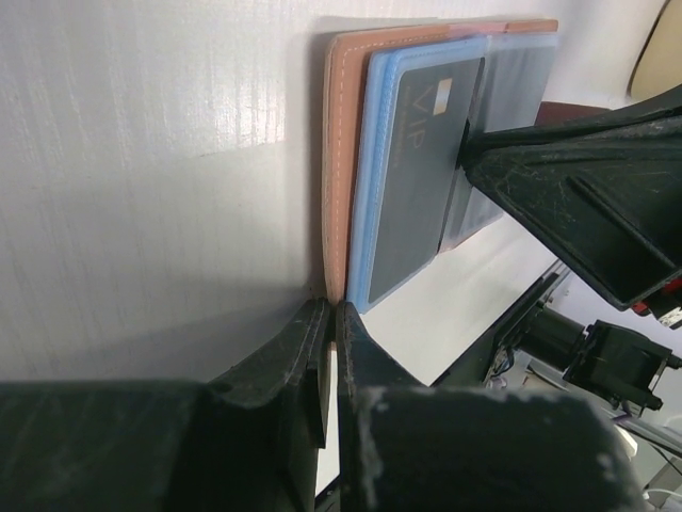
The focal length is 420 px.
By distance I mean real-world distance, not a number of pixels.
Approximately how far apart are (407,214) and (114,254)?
0.097m

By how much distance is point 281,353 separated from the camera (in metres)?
0.093

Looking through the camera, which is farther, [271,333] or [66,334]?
[271,333]

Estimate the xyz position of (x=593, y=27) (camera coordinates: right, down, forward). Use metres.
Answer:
(0.150, -0.141, 0.249)

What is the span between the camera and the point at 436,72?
0.413ft

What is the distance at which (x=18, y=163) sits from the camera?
66 mm

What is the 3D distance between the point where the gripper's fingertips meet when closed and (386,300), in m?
0.050

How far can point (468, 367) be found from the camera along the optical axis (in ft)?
1.307

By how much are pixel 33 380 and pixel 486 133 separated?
6.51 inches

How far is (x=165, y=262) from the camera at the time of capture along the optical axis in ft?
0.314

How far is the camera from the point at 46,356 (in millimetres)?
84

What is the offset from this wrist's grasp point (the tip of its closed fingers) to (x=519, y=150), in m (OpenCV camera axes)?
(0.069, -0.057, 0.005)

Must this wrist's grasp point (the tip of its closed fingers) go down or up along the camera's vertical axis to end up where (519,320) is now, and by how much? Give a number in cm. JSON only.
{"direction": "down", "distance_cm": 5.2}

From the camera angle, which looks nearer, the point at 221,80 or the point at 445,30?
the point at 221,80

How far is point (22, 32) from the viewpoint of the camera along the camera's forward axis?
0.060 meters

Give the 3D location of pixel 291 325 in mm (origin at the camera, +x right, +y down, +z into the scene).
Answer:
(-14, 18, 112)

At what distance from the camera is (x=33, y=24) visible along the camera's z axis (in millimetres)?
61

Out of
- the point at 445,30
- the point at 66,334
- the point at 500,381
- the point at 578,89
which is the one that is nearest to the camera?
the point at 66,334

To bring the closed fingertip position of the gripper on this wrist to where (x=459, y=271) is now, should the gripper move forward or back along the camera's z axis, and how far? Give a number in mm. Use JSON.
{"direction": "forward", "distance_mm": 107}

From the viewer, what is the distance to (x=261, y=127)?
0.326ft

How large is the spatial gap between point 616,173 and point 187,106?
0.144 metres

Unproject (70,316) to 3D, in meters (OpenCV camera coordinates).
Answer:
(-0.056, 0.011, 0.084)

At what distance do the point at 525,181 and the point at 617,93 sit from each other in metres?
0.306

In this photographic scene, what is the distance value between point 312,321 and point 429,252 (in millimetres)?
83

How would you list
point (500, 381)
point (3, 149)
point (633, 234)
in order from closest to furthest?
point (3, 149), point (633, 234), point (500, 381)

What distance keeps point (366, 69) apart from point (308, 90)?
0.016 metres

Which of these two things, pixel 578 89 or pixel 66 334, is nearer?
pixel 66 334
